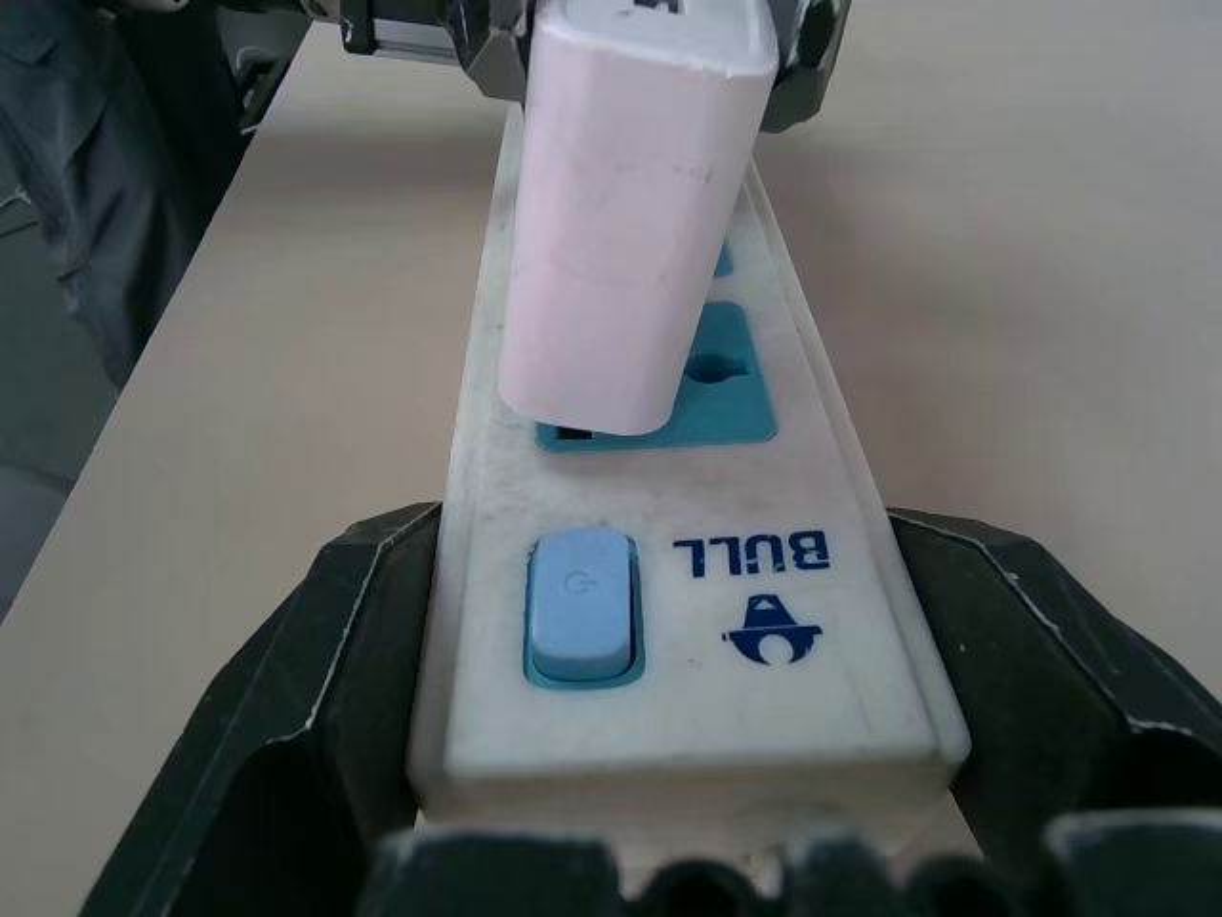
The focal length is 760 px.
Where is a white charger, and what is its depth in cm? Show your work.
Pixel: (631, 213)
Edge pixels: (516, 199), (729, 222)
Span in the image = sqrt((729 - 516)**2 + (222 - 199)**2) = 214 px
Physical span ~ 2.2 cm
Distance = focal length * physical span / span in the image = 760 * 2.2 / 214 = 7.8 cm
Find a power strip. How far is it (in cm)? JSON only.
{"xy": [841, 667], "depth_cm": 7.8}
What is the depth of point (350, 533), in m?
0.08
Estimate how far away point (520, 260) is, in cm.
8.2
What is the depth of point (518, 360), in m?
0.09
